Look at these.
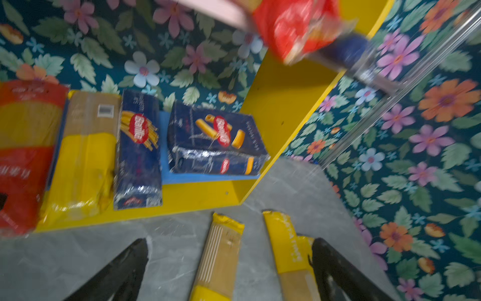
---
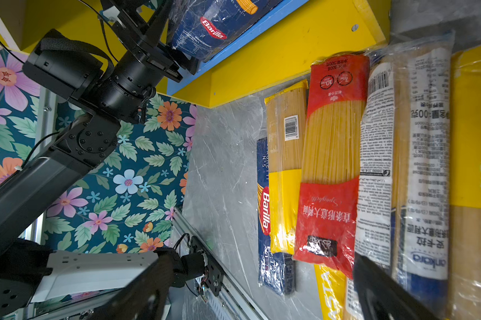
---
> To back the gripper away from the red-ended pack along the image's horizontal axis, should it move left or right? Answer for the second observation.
left
